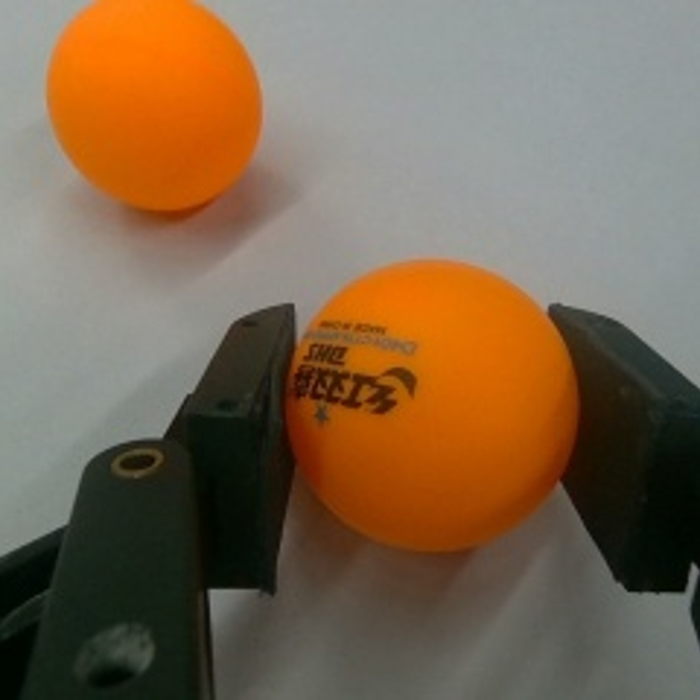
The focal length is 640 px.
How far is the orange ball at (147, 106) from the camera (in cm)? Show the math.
Physical size ≈ 3.8 cm
Edge pixels: (48, 106), (261, 106)
Apparent size = 261 - 48 = 213 px
Depth = focal length · physical size / apparent size = 640 · 3.8 / 213 = 11.4 cm
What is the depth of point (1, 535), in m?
0.101
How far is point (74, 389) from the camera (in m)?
0.114
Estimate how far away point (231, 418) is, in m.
0.072
